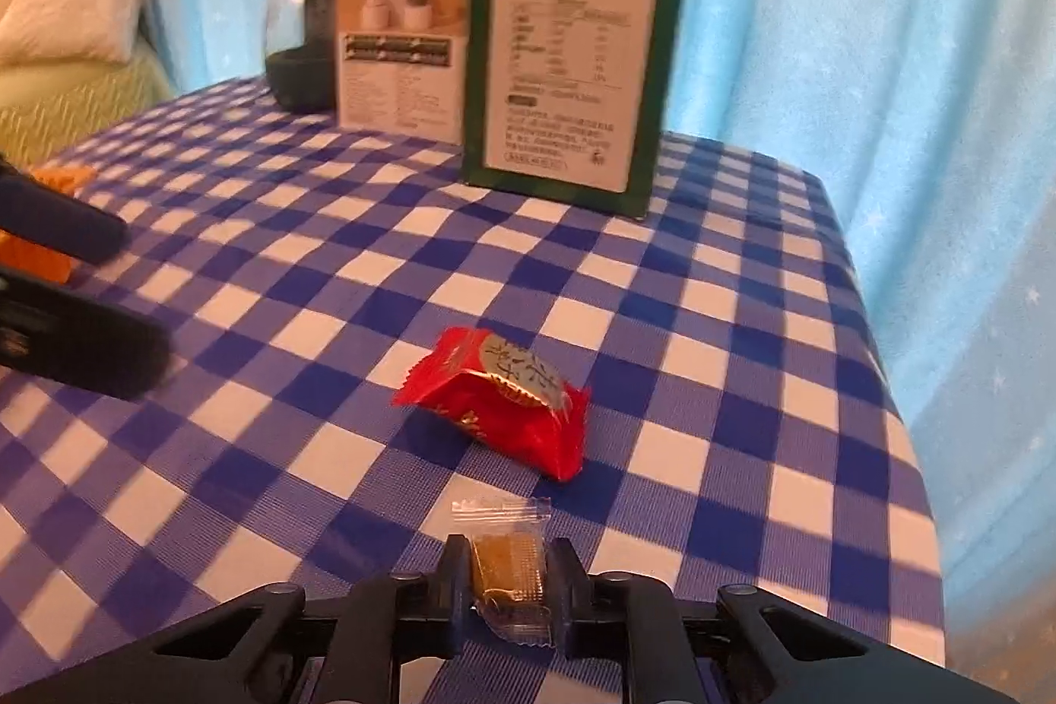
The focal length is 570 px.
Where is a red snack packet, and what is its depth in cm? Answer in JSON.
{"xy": [502, 399], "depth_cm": 19.1}
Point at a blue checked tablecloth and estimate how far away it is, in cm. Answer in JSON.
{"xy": [267, 283], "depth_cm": 27.2}
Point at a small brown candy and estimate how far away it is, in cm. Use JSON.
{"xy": [507, 565], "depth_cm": 13.5}
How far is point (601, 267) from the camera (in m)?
0.293
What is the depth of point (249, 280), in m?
0.274
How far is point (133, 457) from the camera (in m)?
0.192
